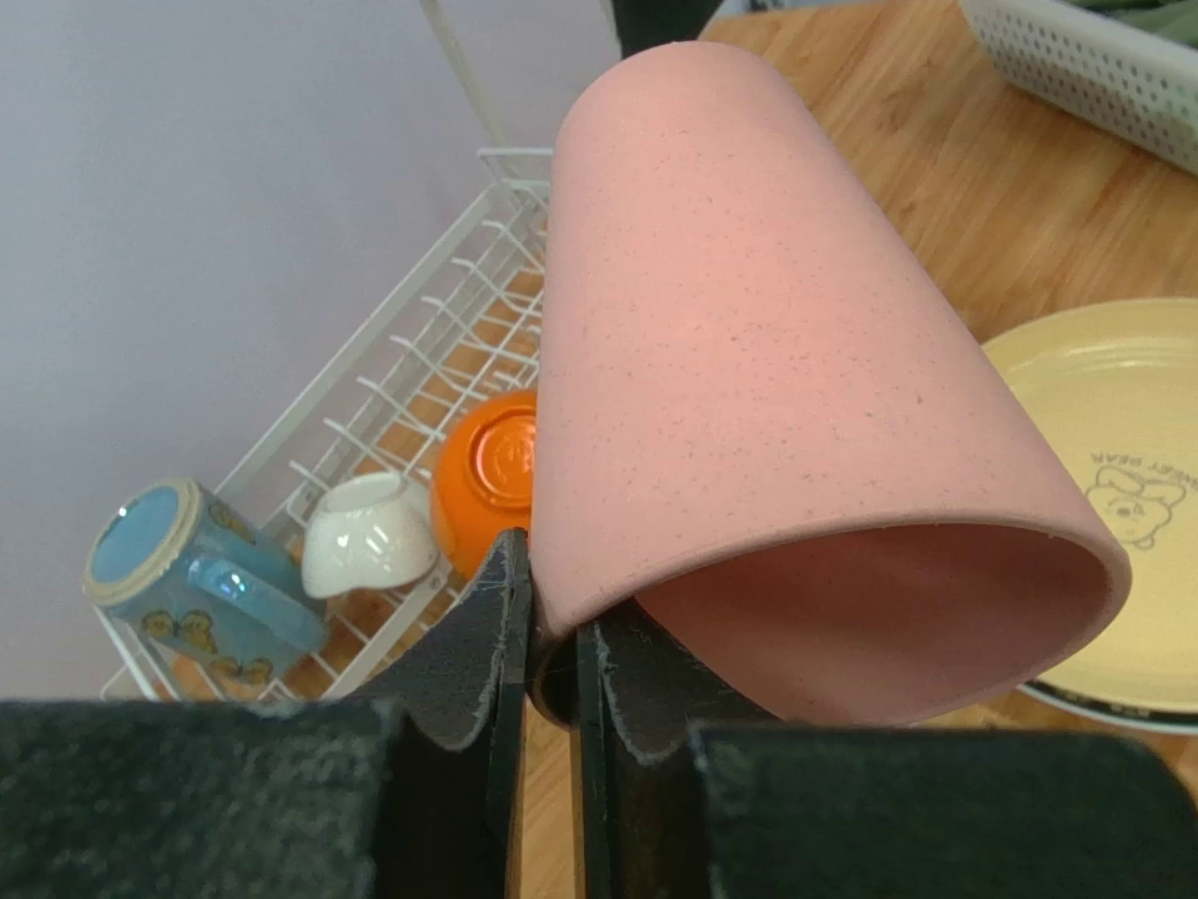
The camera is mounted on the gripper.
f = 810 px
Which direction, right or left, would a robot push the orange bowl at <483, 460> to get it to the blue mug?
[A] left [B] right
[A] left
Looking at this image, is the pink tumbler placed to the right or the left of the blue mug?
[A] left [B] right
[B] right
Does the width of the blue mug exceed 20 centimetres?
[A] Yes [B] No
[B] No
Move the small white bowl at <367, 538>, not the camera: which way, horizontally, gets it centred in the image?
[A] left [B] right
[B] right
